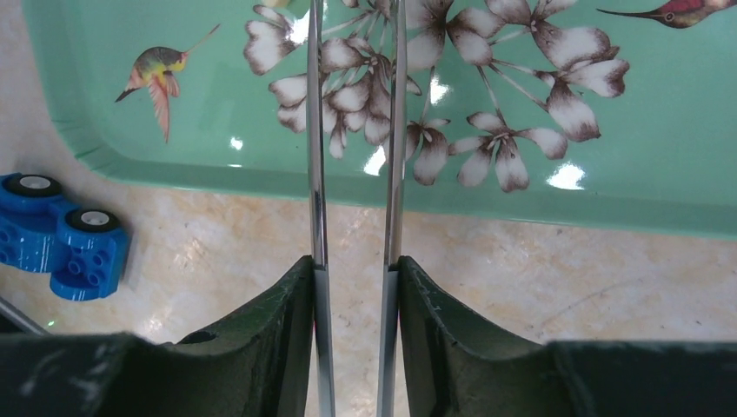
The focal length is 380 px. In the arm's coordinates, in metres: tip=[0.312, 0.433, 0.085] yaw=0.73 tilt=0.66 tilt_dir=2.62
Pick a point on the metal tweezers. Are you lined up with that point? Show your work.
Metal tweezers: pixel (390, 308)
Going straight down, the gripper lands at: (387, 220)
Error right in the picture ≈ 0.015 m
Error up in the picture ≈ -0.008 m
Picture right, in the arm's axes = (cos(yaw), sin(yaw)) = (cos(0.73), sin(0.73)) = (0.745, 0.667)
Picture up, in the arm's axes = (-sin(yaw), cos(yaw)) = (-0.667, 0.745)
Move = error right · picture right + error up · picture up = 0.015 · (0.745, 0.667) + (-0.008) · (-0.667, 0.745) = (0.017, 0.004) m
New position = tip + move = (0.312, 0.433) + (0.017, 0.004) = (0.329, 0.437) m
Length of the move = √(0.017² + 0.004²) = 0.017 m
Lined up (within 0.02 m)? 0.017 < 0.02, so yes
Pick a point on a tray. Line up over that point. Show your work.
Tray: pixel (607, 86)
Going straight down, the gripper lands at: (387, 220)
Error right in the picture ≈ 0.097 m
Error up in the picture ≈ 0.071 m
Picture right, in the arm's axes = (cos(yaw), sin(yaw)) = (cos(0.73), sin(0.73)) = (0.745, 0.667)
Picture up, in the arm's axes = (-sin(yaw), cos(yaw)) = (-0.667, 0.745)
Move = error right · picture right + error up · picture up = 0.097 · (0.745, 0.667) + 0.071 · (-0.667, 0.745) = (0.025, 0.118) m
New position = tip + move = (0.312, 0.433) + (0.025, 0.118) = (0.337, 0.551) m
Length of the move = √(0.025² + 0.118²) = 0.121 m
Lined up before moving (within 0.02 m)? 0.121 ≥ 0.02, so no
